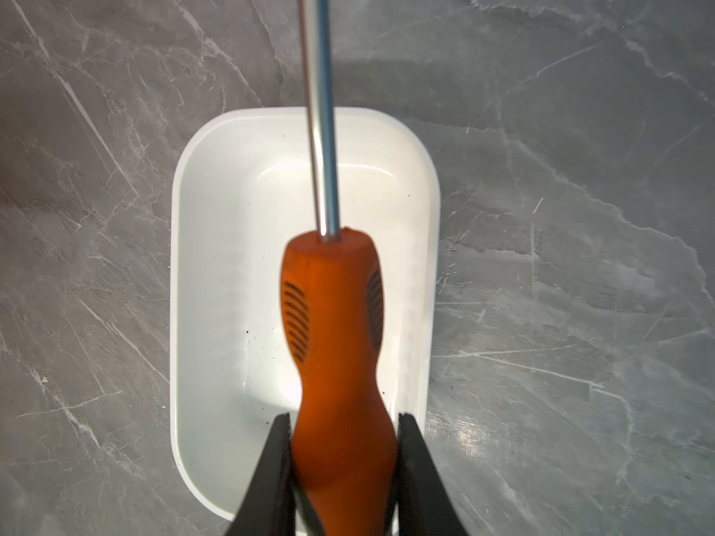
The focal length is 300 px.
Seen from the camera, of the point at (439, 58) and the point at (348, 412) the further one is the point at (439, 58).
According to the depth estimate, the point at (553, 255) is 21.1 centimetres from the camera.
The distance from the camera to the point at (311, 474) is 7.5 centimetres.
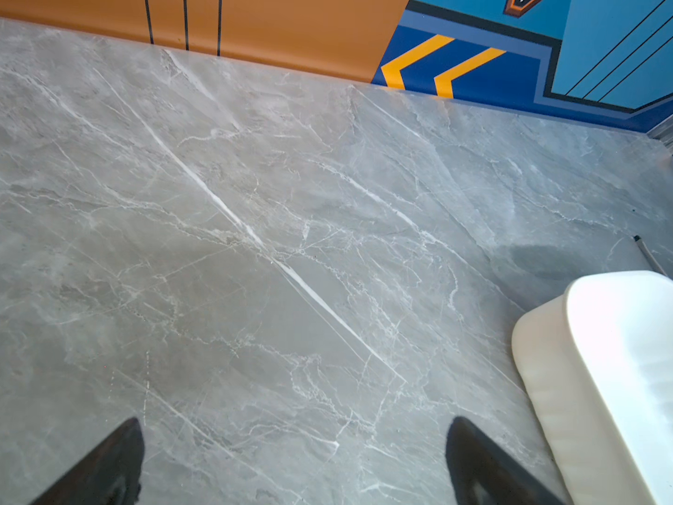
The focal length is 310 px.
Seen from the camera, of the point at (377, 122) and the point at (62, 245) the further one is the point at (377, 122).
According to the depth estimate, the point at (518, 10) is 40.4 centimetres from the camera.
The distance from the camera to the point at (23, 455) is 14.7 centimetres.
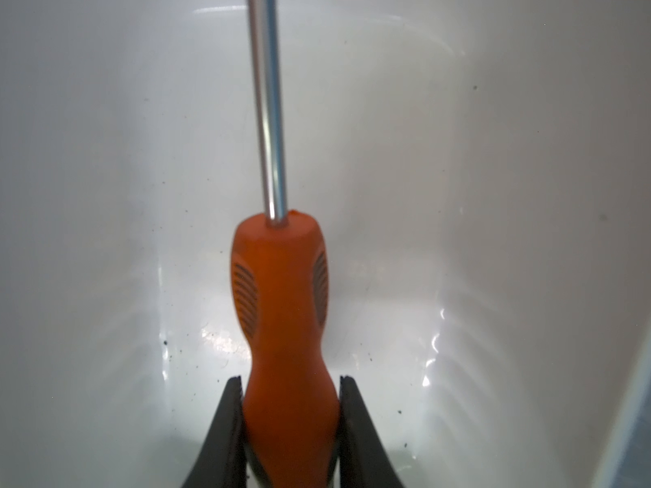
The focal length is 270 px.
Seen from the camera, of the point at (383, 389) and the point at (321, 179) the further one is the point at (383, 389).
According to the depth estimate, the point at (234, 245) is 7.1 centimetres from the camera.
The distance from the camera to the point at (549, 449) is 9.1 centimetres.
